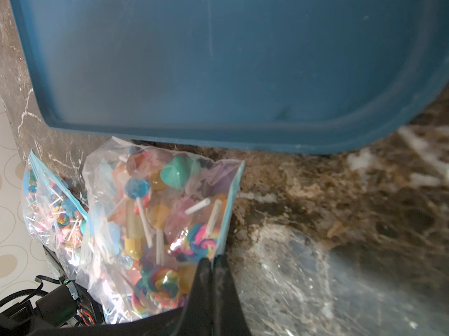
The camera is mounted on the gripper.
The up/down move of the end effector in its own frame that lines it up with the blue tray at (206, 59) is 0.08 m up.
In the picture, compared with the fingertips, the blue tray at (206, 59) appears higher.
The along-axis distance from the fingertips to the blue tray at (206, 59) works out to 0.05 m.
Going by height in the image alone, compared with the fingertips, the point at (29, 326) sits lower.
